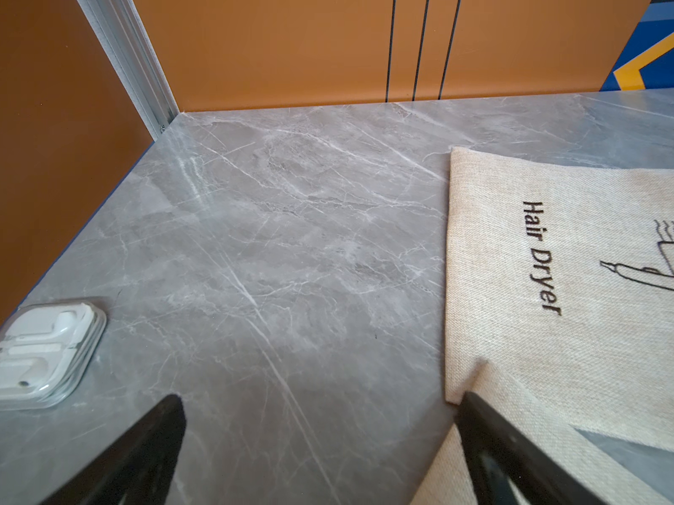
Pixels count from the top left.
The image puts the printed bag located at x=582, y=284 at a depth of 189 millimetres.
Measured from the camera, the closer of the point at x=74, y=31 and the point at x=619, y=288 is the point at x=619, y=288.
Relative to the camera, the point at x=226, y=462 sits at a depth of 140 millimetres.
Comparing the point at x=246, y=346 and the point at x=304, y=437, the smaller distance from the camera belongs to the point at x=304, y=437.
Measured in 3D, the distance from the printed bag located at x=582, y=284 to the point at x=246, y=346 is 217 millimetres.
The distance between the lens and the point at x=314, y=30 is 350 millimetres.
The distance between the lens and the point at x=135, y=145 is 380 millimetres.
